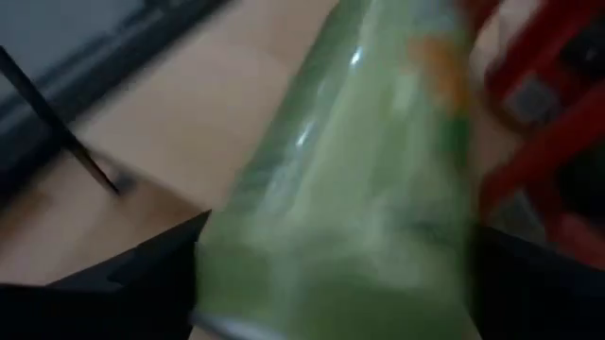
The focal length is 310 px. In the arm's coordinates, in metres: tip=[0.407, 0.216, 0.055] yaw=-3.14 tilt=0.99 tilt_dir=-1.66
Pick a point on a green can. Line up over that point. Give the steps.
Green can: pixel (359, 179)
Spot straight below the gripper: (332, 226)
Error right in the image ≈ 0.000 m
Error up in the image ≈ -0.003 m
Image right, in the arm's axes = (cos(yaw), sin(yaw)) = (cos(-3.14), sin(-3.14)) = (-1.000, -0.002)
Image up, in the arm's axes = (-sin(yaw), cos(yaw)) = (0.002, -1.000)
Move = error right × image right + error up × image up = 0.000 × (-1.000, -0.002) + (-0.003) × (0.002, -1.000) = (0.000, 0.003) m
Target = tip + move = (0.407, 0.216) + (0.000, 0.003) = (0.407, 0.219) m
Distance to move = √(0.000² + 0.003²) = 0.003 m
Lined up before the move (within 0.02 m)? 0.003 < 0.02, so yes
